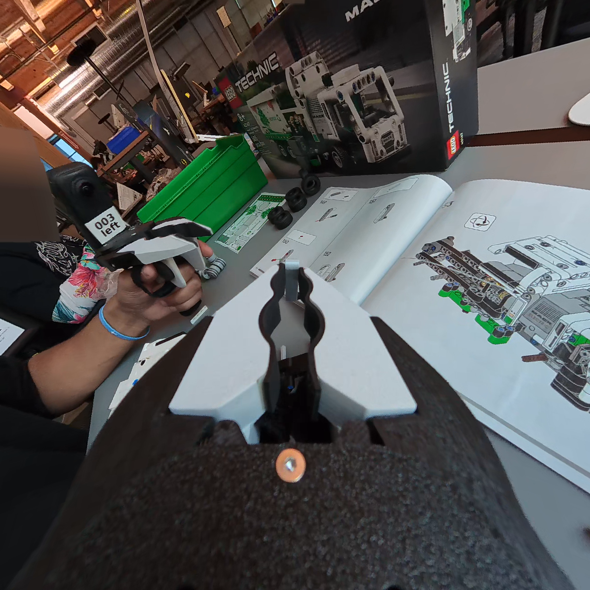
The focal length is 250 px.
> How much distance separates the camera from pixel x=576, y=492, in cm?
10.9cm
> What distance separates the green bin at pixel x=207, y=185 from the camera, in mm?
482mm
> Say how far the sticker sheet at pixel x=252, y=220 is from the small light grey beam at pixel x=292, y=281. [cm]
36.5cm
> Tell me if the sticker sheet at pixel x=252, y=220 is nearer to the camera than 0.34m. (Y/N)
N
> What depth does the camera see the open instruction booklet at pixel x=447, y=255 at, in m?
0.192m
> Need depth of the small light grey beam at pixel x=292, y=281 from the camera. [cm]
14.3cm
